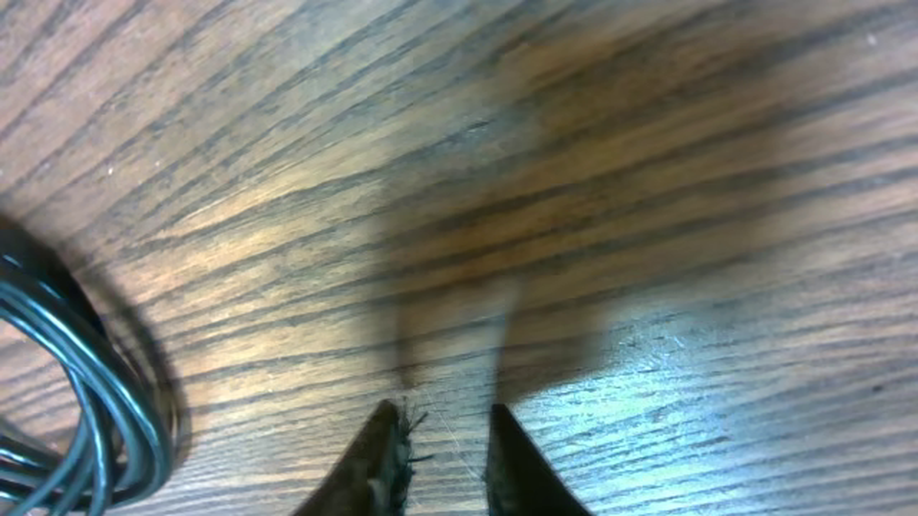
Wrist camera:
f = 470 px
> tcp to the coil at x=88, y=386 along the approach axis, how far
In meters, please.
0.02 m
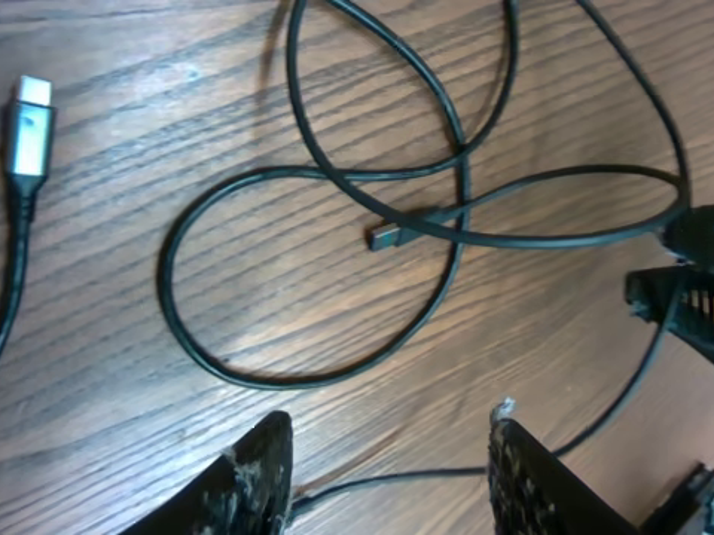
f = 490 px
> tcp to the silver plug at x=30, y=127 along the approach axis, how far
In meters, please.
0.07 m
